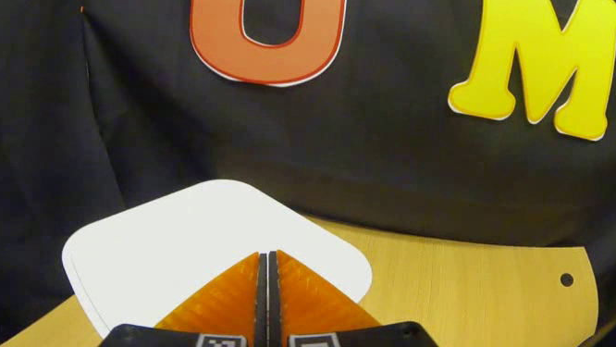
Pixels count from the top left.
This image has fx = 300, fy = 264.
(1) Estimate the distance from the camera to the point at 90,255. Use cm. Round it.
Solution: About 18 centimeters from the camera.
(2) Depth-wise, the point at 170,186 or the point at 444,53: which comes first?
Solution: It looks like the point at 444,53 is nearer.
(3) Where along the depth axis is the point at 128,226, counting from the camera, in cm? Round it.
Solution: 22 centimeters.
(4) Distance, the point at 444,53 to the point at 90,255, in cm? Round it.
Solution: 49 centimeters or so.
(5) In this image, is the point at 191,335 over 6 centimeters away from the camera? True or false?
Solution: True
(6) If I'm looking through this camera, how far away is the point at 147,128, in cm? Round it.
Solution: 56 centimeters.
(7) How far into the scene is the point at 288,150, counting from the camera, in cm? Round it.
Solution: Around 50 centimeters.
